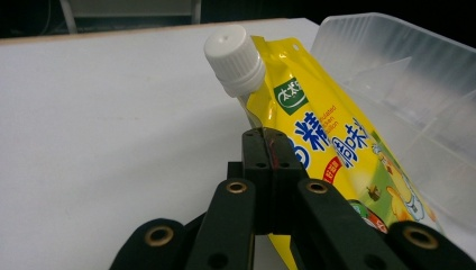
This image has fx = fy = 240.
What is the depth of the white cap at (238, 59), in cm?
12.8
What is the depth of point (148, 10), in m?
1.476
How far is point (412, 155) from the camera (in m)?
0.212
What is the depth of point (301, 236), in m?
0.074
